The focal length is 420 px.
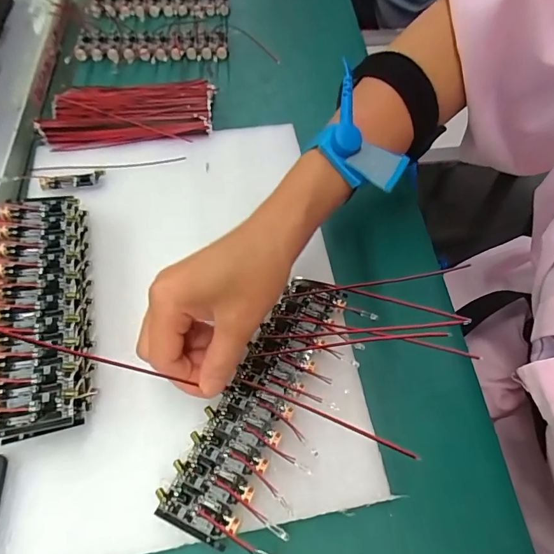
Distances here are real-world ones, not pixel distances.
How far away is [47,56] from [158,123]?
162 mm

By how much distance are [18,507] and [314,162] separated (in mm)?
242

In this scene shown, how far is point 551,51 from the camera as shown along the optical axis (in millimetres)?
222

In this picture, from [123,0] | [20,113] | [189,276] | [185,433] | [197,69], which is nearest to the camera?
[189,276]

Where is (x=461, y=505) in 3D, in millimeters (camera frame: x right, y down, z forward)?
(104, 129, 221)

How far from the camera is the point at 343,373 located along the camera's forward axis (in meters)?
0.244

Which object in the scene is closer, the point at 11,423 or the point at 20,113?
the point at 11,423

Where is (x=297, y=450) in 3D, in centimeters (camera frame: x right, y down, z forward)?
(1.1, 9.6, 22.6)

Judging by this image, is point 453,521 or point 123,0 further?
point 123,0

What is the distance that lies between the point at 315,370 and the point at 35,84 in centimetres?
38.0

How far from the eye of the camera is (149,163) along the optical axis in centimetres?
36.4

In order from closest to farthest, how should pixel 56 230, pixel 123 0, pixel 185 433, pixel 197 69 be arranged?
pixel 185 433 → pixel 56 230 → pixel 197 69 → pixel 123 0

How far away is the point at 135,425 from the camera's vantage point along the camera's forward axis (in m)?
0.247

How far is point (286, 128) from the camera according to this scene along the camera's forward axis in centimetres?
38.5

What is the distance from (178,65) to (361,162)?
0.315 m

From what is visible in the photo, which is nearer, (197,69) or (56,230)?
(56,230)

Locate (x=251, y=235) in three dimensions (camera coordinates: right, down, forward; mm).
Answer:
(-12, -21, 217)

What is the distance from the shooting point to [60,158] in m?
0.369

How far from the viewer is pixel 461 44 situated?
23.6 centimetres

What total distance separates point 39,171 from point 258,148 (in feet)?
0.586

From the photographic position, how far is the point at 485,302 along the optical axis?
1.130 ft

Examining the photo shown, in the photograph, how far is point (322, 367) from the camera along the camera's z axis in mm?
252

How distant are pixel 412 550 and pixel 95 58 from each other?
51.2cm
